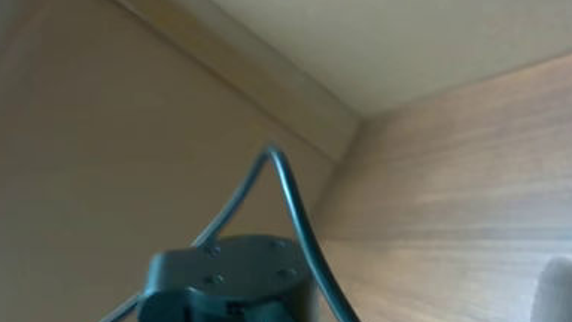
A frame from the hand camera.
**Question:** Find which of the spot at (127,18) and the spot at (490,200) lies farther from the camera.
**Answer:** The spot at (127,18).

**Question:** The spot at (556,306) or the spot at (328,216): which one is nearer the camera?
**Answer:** The spot at (556,306).

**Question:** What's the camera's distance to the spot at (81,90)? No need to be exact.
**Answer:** 83 cm.

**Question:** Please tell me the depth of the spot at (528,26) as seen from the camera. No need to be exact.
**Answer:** 56 cm.

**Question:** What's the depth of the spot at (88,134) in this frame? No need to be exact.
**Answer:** 83 cm.

